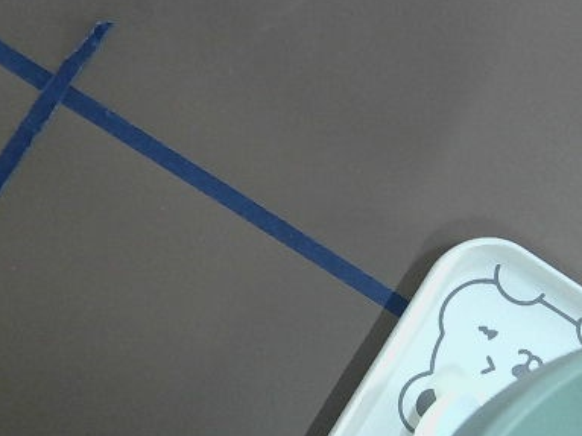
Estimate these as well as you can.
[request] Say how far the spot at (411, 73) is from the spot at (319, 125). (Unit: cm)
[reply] approximately 5.5 centimetres
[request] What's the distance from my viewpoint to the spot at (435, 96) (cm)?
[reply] approximately 36.7 centimetres
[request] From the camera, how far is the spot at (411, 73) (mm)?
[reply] approximately 367 millimetres
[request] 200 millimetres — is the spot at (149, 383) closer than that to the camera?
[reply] no
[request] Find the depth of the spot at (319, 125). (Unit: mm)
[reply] approximately 362 millimetres
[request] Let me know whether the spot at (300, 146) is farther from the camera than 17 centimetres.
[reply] yes
